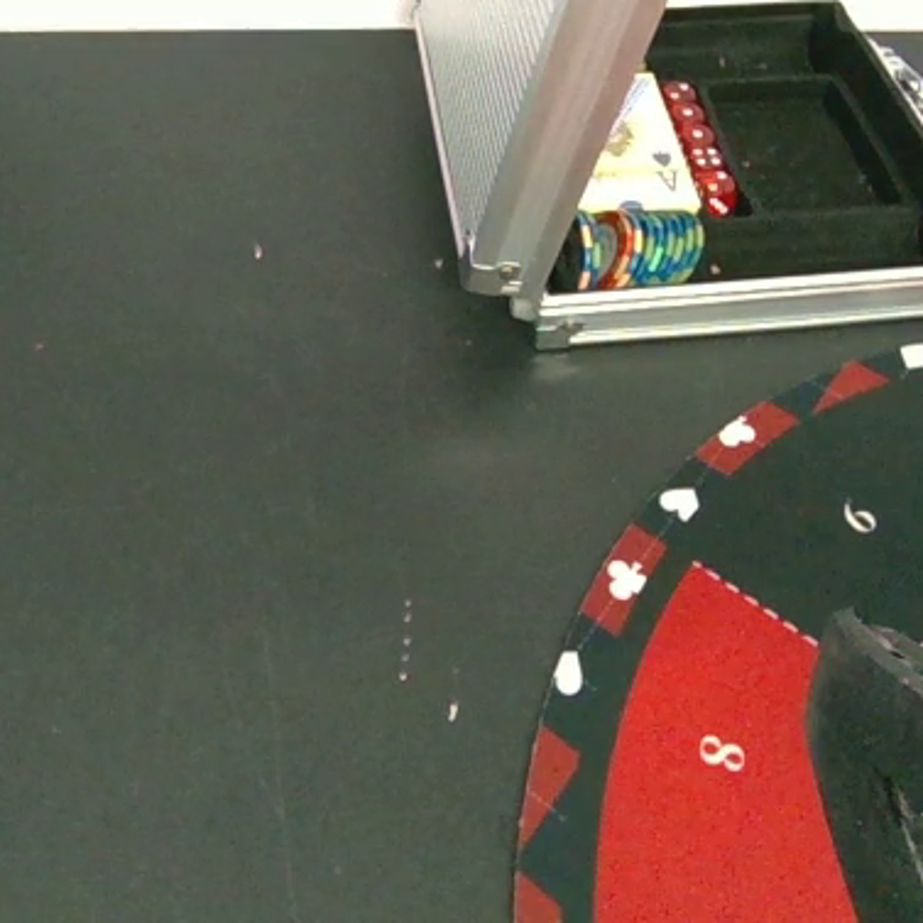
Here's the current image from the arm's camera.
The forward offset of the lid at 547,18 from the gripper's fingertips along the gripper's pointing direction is 24.2 centimetres.
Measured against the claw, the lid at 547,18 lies right.
